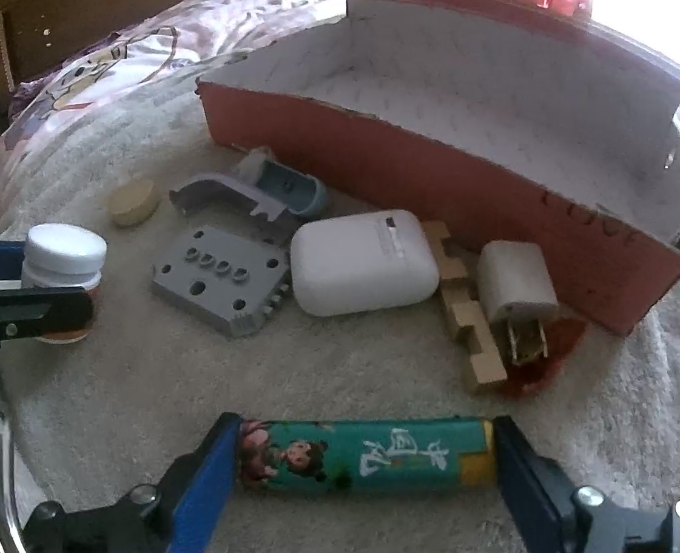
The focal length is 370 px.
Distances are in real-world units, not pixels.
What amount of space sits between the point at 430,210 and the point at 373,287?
5.1 cm

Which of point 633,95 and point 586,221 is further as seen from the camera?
point 633,95

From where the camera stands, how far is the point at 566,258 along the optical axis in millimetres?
125

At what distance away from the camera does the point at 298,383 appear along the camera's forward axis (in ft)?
0.412

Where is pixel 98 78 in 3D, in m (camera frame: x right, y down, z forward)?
(-0.340, -0.289, 0.387)

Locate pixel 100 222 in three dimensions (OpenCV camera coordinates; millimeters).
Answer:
(-149, -38, 197)

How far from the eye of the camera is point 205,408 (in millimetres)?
121

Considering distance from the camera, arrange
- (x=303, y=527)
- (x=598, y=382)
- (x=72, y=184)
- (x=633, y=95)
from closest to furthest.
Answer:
(x=303, y=527), (x=598, y=382), (x=633, y=95), (x=72, y=184)

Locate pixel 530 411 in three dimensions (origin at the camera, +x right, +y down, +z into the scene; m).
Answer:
(0.067, 0.046, 0.112)

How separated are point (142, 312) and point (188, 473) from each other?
9.4cm

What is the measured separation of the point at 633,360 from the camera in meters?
0.119

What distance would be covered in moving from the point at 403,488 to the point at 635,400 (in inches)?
4.03

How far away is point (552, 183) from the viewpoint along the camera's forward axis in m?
0.190

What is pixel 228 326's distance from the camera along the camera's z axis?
13.7cm

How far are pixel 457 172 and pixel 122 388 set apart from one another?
15.7cm

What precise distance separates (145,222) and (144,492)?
0.161 meters

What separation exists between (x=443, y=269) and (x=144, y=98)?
35.3cm

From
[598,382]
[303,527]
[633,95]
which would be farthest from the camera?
[633,95]

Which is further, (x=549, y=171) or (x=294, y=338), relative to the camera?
(x=549, y=171)

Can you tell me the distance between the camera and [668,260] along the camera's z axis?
0.310ft

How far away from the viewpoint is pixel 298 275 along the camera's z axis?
0.136 meters

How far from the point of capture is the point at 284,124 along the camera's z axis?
0.582ft

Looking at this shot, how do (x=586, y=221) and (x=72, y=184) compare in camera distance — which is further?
(x=72, y=184)
